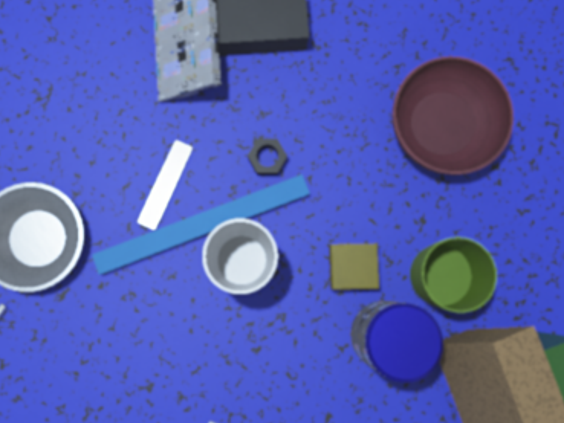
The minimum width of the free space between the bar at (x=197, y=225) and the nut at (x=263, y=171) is 11 mm.
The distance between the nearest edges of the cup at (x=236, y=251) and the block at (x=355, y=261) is 65 mm.
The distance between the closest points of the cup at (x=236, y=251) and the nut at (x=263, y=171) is 66 mm.
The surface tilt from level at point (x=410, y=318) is 0 degrees.
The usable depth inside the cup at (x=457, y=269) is 69 mm.
